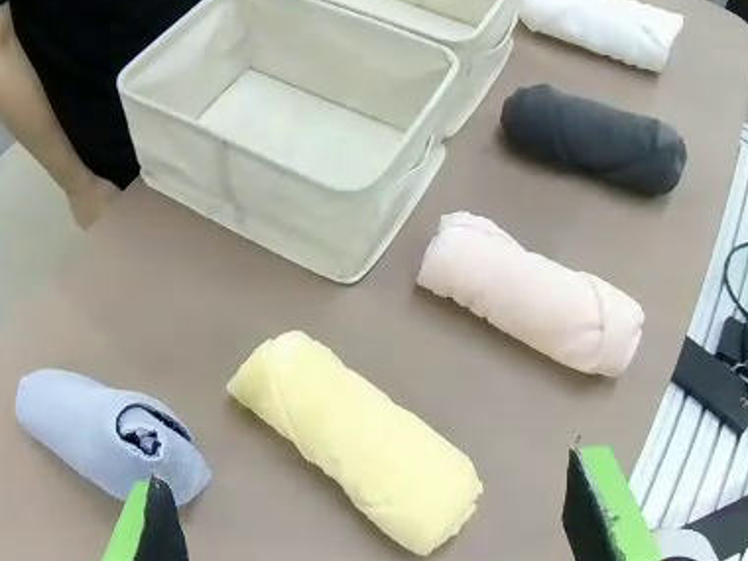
Q1. How far should the jaws open to grab the yellow towel, in millimetres?
A1. 78

Q2. The yellow towel — depth, in millimetres?
A2. 532

Q3. The yellow towel length, in millimetres?
A3. 218

